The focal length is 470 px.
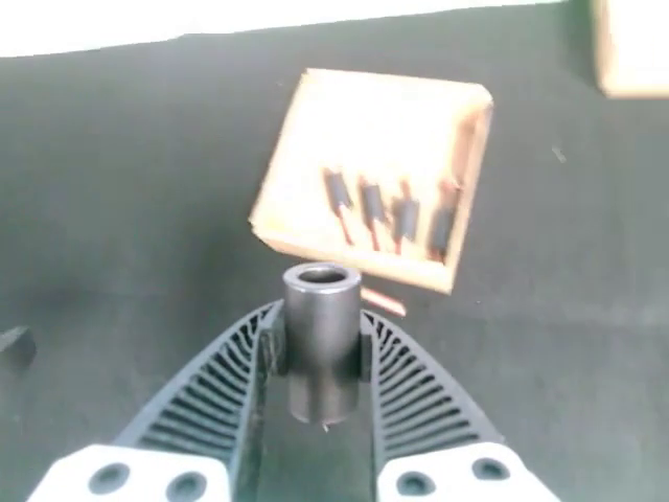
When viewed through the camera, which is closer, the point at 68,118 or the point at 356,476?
the point at 356,476

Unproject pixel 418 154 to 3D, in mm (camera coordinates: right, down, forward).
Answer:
(76, -76, 402)

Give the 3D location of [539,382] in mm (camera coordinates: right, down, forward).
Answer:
(144, 95, 326)

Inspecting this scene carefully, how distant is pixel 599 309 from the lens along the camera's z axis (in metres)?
0.334

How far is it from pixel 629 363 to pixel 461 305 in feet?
0.372

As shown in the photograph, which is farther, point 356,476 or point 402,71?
point 402,71

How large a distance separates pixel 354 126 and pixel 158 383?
0.919 feet

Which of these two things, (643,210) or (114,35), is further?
(114,35)

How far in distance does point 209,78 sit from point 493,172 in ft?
1.015

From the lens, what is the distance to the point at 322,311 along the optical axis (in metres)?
0.117

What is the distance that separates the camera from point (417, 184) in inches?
15.41

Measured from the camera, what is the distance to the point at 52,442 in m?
0.406

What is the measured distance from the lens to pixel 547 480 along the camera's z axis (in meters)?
0.305

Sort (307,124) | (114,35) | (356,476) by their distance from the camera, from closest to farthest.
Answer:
(356,476)
(307,124)
(114,35)

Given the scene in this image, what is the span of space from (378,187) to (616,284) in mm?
188

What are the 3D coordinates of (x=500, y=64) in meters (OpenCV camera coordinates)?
(0.151, -0.159, 0.422)

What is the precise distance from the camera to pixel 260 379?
0.110 meters

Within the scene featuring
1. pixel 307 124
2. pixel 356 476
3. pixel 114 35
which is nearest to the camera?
pixel 356 476

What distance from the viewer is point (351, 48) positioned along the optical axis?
1.547ft

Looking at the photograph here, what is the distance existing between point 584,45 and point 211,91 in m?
0.353

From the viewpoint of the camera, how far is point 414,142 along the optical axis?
1.334 ft

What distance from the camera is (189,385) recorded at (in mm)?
98

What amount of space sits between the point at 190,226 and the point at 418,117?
0.753 feet
